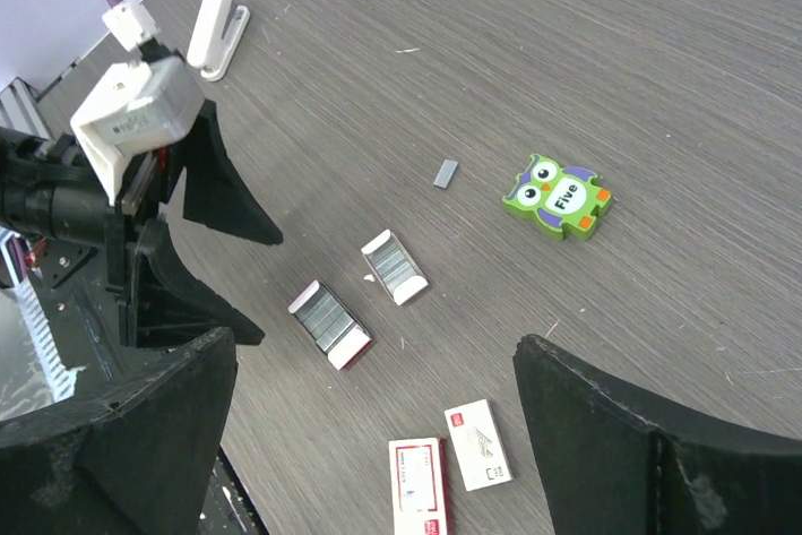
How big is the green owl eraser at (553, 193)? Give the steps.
Real size ≈ 6.7 cm
Opposite edges: (520, 174), (597, 219)
Size in pixels = √((597 - 520)² + (219 - 174)²) = 89 px
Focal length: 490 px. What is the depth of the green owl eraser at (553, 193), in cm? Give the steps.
Depth = focal length × real size / size in pixels = 490 × 6.7 / 89 = 36.9 cm
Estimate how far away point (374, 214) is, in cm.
43.7
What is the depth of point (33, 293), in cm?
56.2
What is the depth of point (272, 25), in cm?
56.1
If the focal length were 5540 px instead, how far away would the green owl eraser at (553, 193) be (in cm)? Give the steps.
Depth = focal length × real size / size in pixels = 5540 × 6.7 / 89 = 417.1 cm
